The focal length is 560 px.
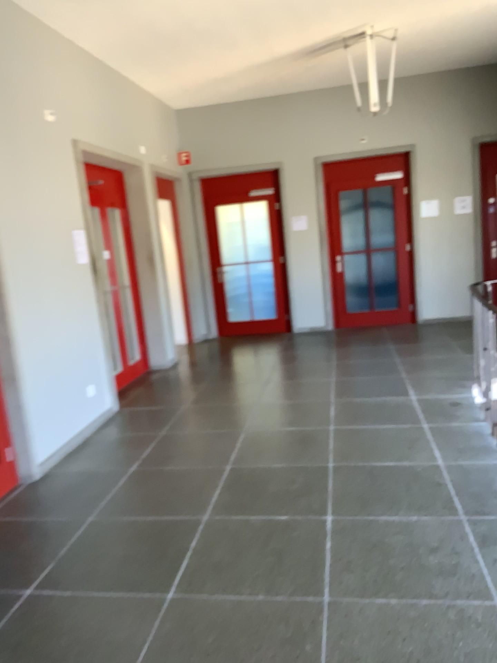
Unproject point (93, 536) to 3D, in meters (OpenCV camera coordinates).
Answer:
(-0.83, 1.14, 3.00)

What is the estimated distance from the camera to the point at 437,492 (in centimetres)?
314

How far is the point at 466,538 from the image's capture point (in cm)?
268

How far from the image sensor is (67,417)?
440 cm

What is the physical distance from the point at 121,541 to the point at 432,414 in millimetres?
2553

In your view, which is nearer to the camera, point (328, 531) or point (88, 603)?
point (88, 603)

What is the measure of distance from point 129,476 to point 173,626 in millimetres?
1554

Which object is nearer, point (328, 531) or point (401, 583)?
point (401, 583)

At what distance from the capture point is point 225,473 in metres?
3.62

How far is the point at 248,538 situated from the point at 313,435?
143 centimetres

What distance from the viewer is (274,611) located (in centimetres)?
229

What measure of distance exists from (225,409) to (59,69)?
10.7ft

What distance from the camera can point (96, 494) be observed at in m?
3.49

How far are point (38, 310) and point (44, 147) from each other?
4.26ft

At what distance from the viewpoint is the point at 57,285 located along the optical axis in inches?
175

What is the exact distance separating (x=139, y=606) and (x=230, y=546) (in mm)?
546

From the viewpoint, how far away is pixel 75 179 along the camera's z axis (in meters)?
4.92

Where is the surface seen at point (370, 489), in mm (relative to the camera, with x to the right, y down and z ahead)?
(711, 956, 3229)

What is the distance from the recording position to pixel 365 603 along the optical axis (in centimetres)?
228

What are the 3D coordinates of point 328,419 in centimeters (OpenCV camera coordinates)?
(65, 76, 443)
